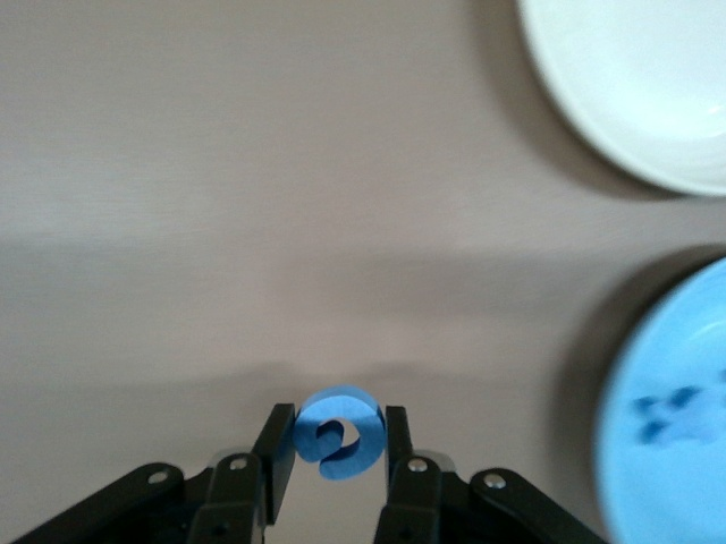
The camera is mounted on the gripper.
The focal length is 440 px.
The point at 489,17 is how far from the camera in cm? No need to be exact. Number only.
Answer: 21
Camera distance of the point at 410,274 in cm? No need to be exact. Number only.
Answer: 21
Find the distance between the point at 55,218 and the camera. Report lengths in cm. No need to be exact. Number only.
Answer: 19
How far is the point at 229,285 from where the picture was taken in cm? No need to be exact. Number only.
Answer: 20
So how far away from us is the point at 145,183 in this picture in cm? No need to be exact. Number only.
Answer: 20
